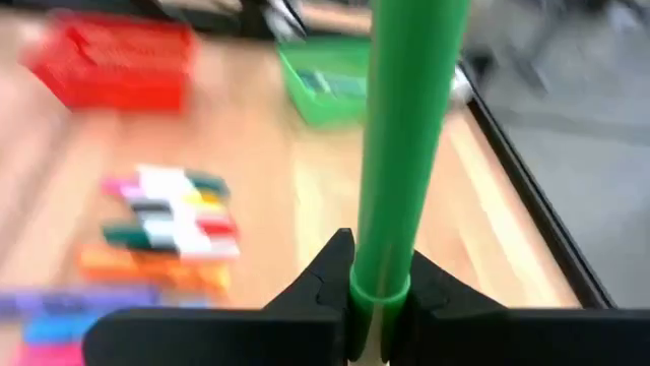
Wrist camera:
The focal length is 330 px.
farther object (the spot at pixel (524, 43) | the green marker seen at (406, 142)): spot at pixel (524, 43)
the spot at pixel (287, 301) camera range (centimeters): 6.1
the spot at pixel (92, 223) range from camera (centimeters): 29.1
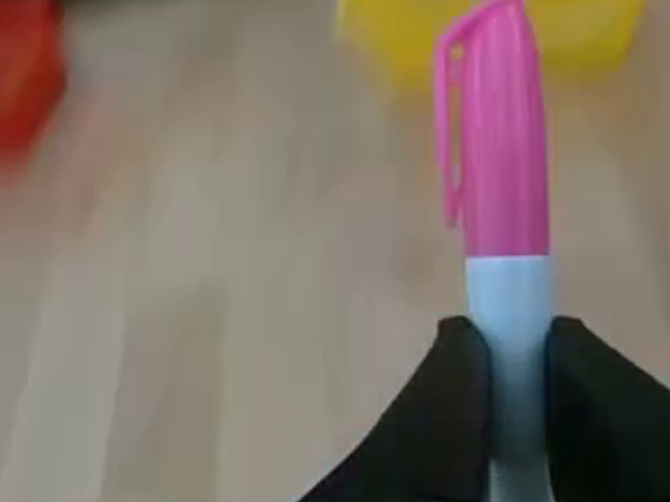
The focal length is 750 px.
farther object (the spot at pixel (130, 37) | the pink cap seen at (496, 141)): spot at pixel (130, 37)
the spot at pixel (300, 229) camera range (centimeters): 36.4
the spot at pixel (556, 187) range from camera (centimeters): 33.3
